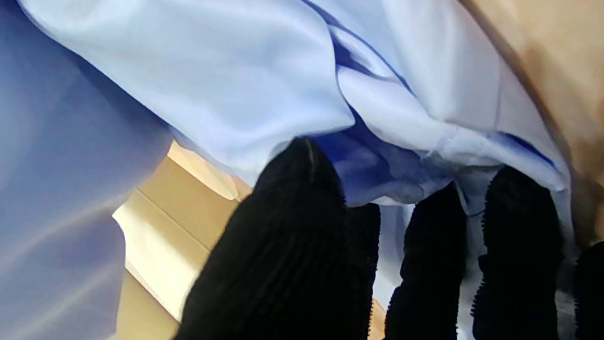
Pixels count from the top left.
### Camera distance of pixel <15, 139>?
15.8 cm

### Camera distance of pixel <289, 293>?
6.5 cm

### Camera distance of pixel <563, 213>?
10.4 cm

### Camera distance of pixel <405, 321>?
11.5 cm

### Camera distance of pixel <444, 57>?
9.8 cm

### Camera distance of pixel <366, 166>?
12.7 cm

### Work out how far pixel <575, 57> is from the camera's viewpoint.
8.3 cm

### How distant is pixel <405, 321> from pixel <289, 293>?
6.3 cm

